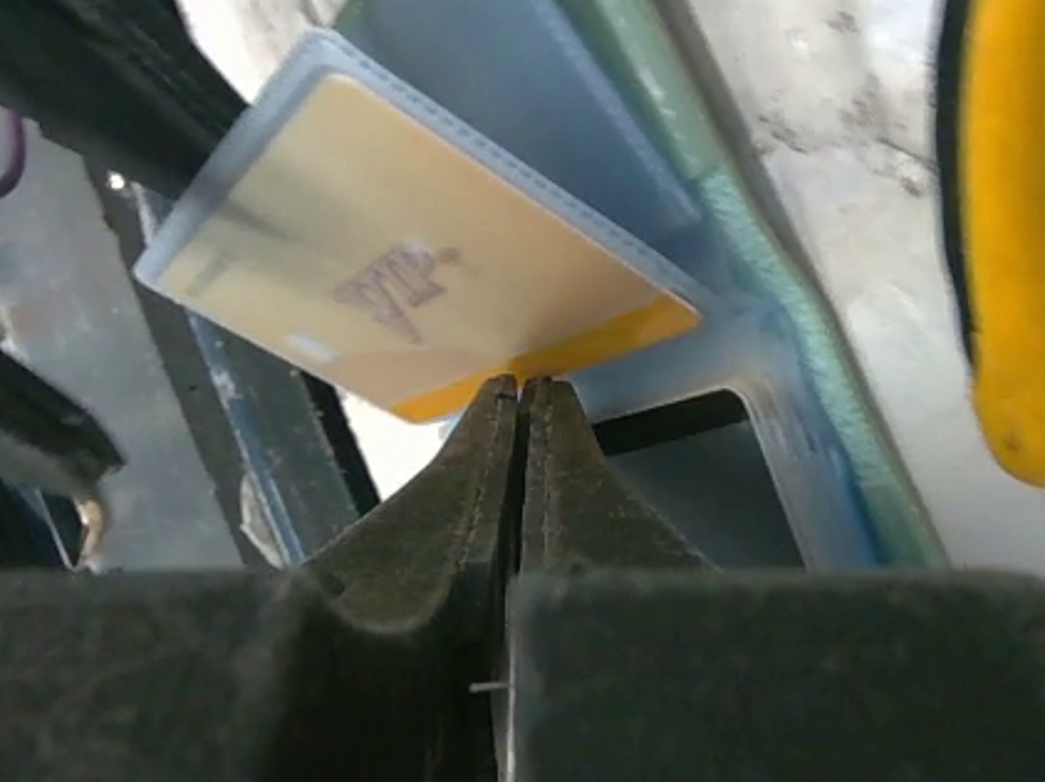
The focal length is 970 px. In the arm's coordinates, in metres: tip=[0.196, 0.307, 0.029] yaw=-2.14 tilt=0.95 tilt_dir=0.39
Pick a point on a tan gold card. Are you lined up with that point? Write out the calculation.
Tan gold card: at (382, 268)
Where the gripper would land if lowered vertically: (610, 370)
Offset right in the picture ≈ -0.008 m
Offset up in the picture ≈ 0.024 m
Picture right, in the arm's axes = (cos(yaw), sin(yaw)) = (cos(-2.14), sin(-2.14)) = (-0.539, -0.842)
Picture up, in the arm's axes = (-sin(yaw), cos(yaw)) = (0.842, -0.539)
Move = offset right × picture right + offset up × picture up = -0.008 × (-0.539, -0.842) + 0.024 × (0.842, -0.539) = (0.025, -0.006) m
New position = tip + move = (0.196, 0.307) + (0.025, -0.006) = (0.221, 0.301) m
Length of the move = √(0.025² + (-0.006)²) = 0.026 m
Lined up (within 0.02 m)? 0.026 ≥ 0.02, so no
